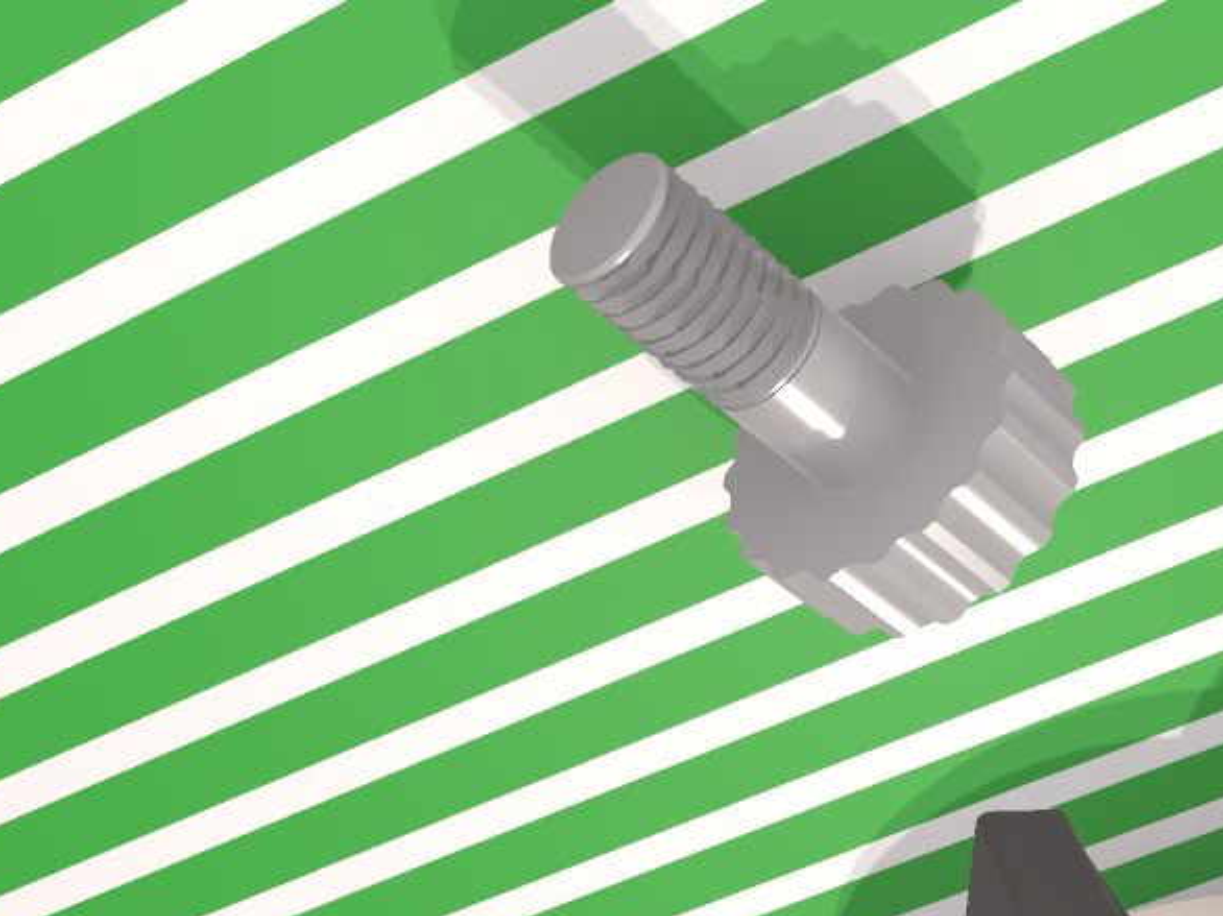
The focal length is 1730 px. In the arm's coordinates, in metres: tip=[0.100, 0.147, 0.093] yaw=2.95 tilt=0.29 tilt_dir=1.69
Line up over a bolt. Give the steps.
Bolt: at (856, 424)
Spot straight below the gripper: (352, 131)
Offset right in the picture ≈ 0.051 m
Offset up in the picture ≈ -0.025 m
Picture right, in the arm's axes = (cos(yaw), sin(yaw)) = (cos(2.95), sin(2.95)) = (-0.982, 0.190)
Picture up, in the arm's axes = (-sin(yaw), cos(yaw)) = (-0.190, -0.982)
Move = offset right × picture right + offset up × picture up = 0.051 × (-0.982, 0.190) + (-0.025) × (-0.190, -0.982) = (-0.045, 0.034) m
Goal = tip + move = (0.100, 0.147) + (-0.045, 0.034) = (0.055, 0.181) m
Distance to move = √((-0.045)² + 0.034²) = 0.056 m
Already lined up (within 0.02 m)? 0.056 ≥ 0.02, so no
